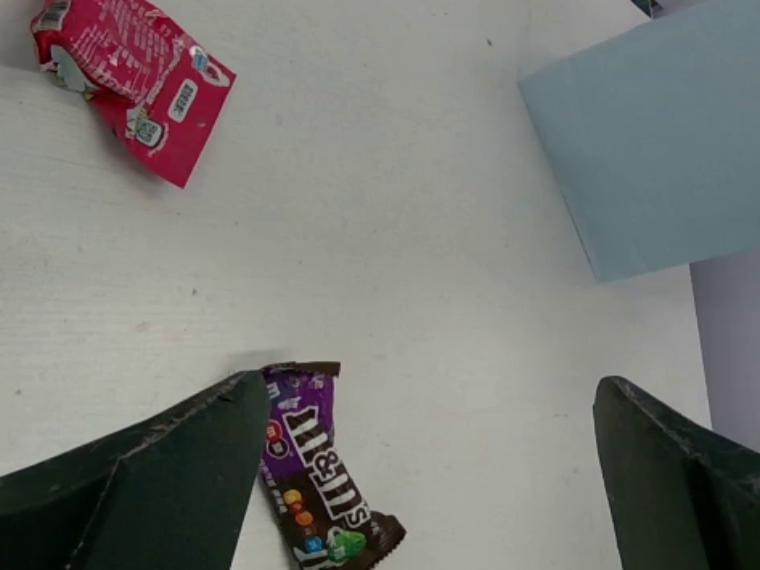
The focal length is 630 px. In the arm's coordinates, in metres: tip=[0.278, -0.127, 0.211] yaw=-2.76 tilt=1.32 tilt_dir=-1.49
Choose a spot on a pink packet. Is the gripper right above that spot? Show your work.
Pink packet: at (111, 47)
Going straight down, the gripper lands at: (102, 441)
Error right in the picture ≈ -0.036 m
Error up in the picture ≈ 0.165 m
Picture right, in the arm's axes = (cos(yaw), sin(yaw)) = (cos(-2.76), sin(-2.76)) = (-0.928, -0.372)
Picture up, in the arm's axes = (-sin(yaw), cos(yaw)) = (0.372, -0.928)
Move = error right * picture right + error up * picture up = -0.036 * (-0.928, -0.372) + 0.165 * (0.372, -0.928) = (0.095, -0.140) m
Goal = tip + move = (0.278, -0.127) + (0.095, -0.140) = (0.373, -0.267) m
Distance to move = sqrt(0.095^2 + (-0.140)^2) = 0.169 m
Lined up (within 0.02 m)? 0.169 >= 0.02, so no
